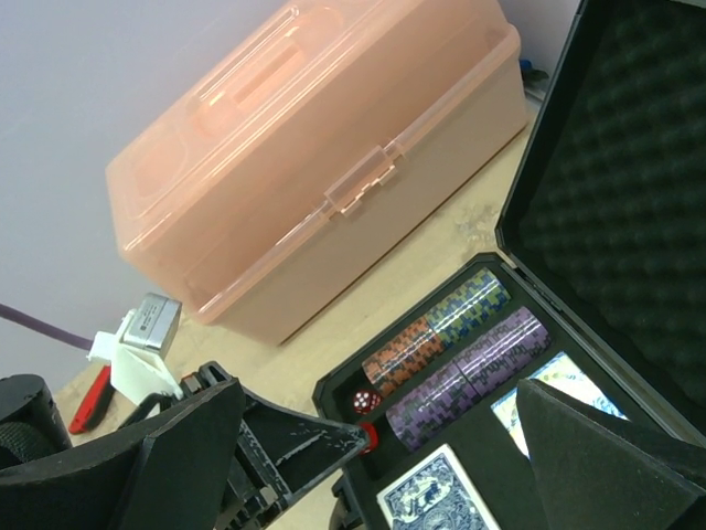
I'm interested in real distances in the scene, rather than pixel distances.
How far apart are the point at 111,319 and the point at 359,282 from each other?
1.332 ft

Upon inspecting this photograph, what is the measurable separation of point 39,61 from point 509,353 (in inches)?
21.48

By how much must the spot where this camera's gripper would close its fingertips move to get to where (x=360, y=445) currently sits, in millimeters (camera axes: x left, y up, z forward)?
(3, -88, 187)

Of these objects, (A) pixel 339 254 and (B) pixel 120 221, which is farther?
(A) pixel 339 254

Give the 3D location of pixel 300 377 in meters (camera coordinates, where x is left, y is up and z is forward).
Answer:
(0.056, -0.121, 0.521)

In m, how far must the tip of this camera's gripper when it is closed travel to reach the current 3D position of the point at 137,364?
0.205

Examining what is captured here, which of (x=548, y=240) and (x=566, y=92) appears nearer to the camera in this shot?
(x=566, y=92)

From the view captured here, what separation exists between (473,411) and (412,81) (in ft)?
0.948

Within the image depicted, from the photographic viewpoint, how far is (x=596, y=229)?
33.4 cm

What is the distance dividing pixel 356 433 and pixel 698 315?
23.3 centimetres

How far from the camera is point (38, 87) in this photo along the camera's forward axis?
0.530 meters

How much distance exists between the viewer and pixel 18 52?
0.507 m

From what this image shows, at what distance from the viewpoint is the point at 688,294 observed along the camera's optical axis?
0.277 metres

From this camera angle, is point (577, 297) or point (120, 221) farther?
point (120, 221)

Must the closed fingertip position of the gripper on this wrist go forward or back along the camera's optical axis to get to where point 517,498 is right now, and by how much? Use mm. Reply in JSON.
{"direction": "forward", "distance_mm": 153}

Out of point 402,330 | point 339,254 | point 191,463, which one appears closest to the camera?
point 191,463

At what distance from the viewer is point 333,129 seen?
1.402ft

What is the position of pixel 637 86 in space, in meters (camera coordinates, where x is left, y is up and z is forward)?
(-0.182, 0.114, 0.293)

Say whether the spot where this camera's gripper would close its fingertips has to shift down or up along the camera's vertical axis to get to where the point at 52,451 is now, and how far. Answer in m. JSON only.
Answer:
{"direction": "down", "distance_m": 0.043}

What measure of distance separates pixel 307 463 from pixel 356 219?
0.810ft

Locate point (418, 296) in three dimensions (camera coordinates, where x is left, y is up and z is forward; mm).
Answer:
(-69, -33, 493)

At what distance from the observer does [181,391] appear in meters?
0.285

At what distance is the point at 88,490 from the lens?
2.80 inches

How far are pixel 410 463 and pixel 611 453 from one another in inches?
11.41

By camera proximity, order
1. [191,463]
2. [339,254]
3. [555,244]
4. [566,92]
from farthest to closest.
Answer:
[339,254], [555,244], [566,92], [191,463]

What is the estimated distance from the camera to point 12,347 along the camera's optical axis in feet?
2.271

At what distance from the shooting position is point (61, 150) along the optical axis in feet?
1.876
